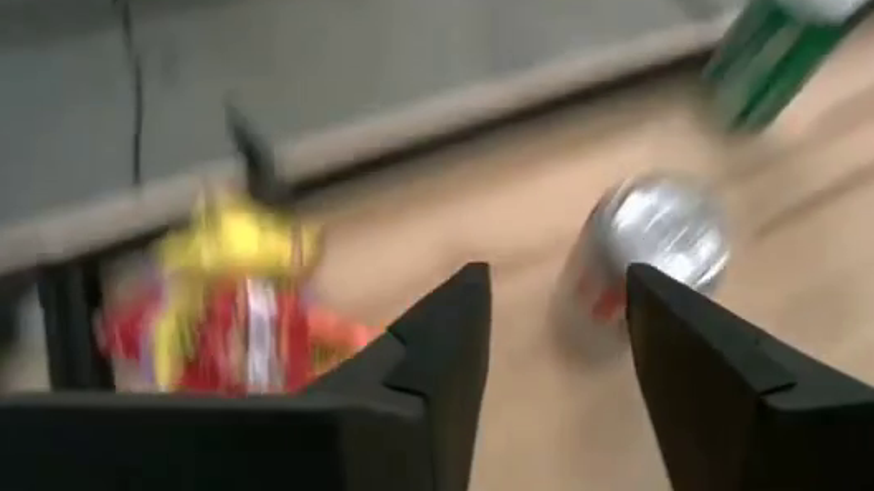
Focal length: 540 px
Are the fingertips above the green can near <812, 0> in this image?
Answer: nope
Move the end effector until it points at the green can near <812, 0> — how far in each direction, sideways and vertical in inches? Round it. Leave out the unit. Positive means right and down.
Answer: (+6, -2)
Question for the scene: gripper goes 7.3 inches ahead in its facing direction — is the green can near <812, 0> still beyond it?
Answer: yep
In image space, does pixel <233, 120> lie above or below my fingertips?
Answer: above
